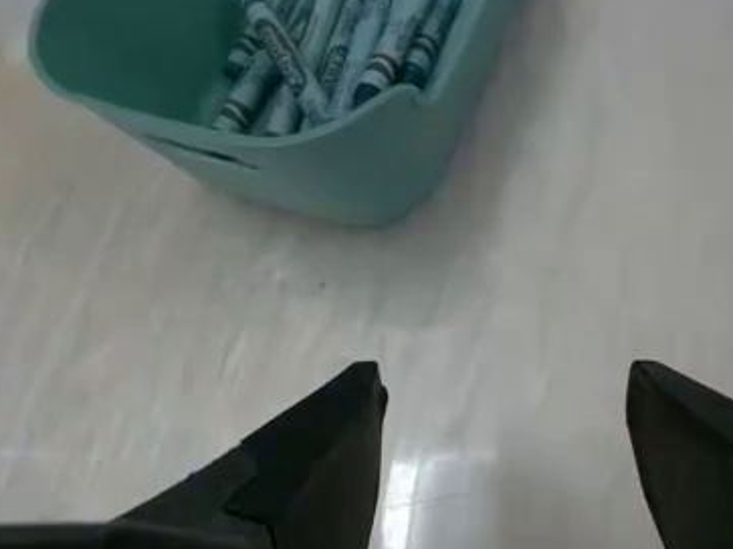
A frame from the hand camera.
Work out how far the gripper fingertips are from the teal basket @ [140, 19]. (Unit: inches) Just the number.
6.2
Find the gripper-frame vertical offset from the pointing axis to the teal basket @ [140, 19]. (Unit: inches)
up: 2.5
